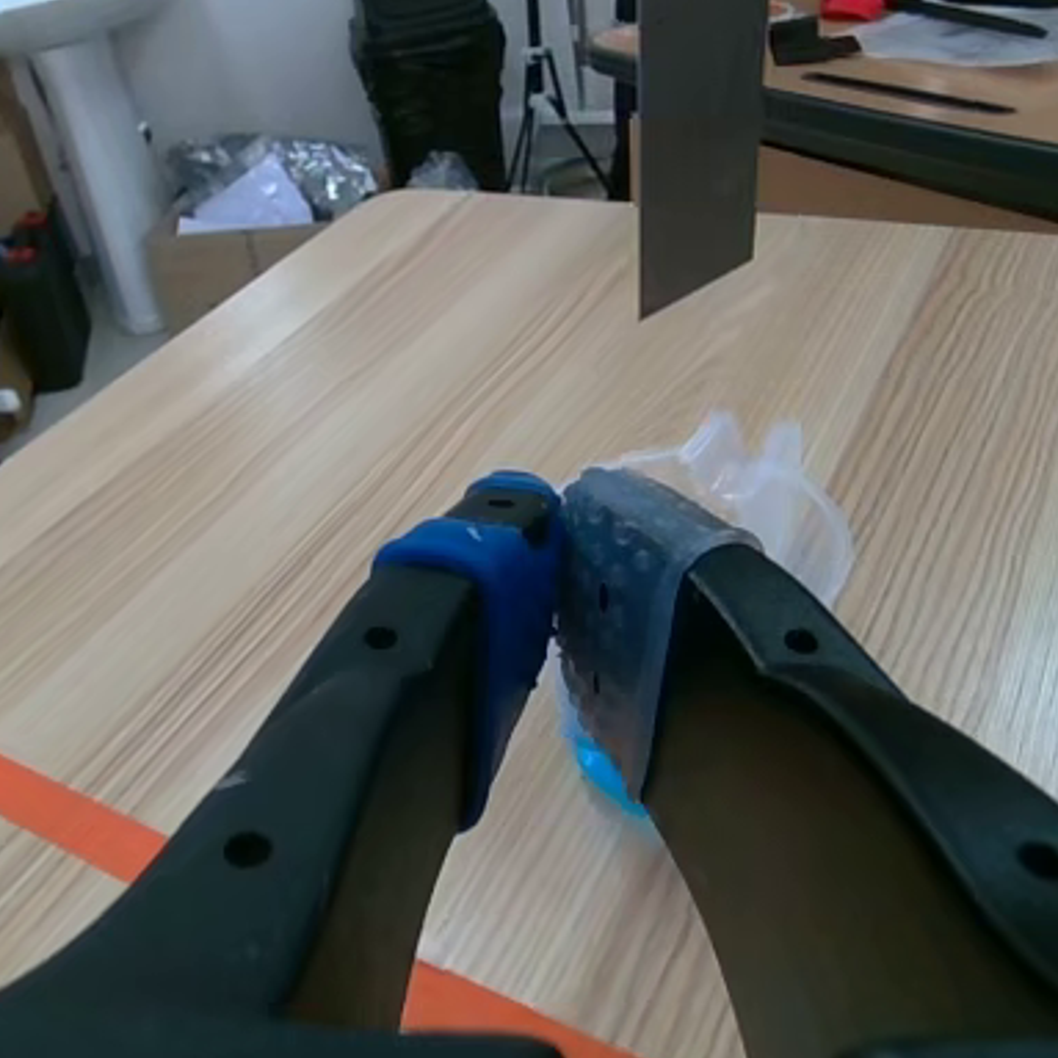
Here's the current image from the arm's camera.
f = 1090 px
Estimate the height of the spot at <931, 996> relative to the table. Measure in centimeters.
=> 21.7
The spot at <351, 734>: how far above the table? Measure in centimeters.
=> 22.7
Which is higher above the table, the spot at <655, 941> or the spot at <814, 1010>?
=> spot at <814, 1010>
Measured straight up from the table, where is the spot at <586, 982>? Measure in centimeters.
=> 0.0
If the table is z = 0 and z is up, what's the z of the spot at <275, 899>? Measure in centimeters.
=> 23.0
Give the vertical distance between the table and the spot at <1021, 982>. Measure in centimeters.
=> 22.5
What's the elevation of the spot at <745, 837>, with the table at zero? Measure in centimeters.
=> 20.4
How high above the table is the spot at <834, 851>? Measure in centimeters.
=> 21.5
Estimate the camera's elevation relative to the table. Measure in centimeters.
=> 28.6
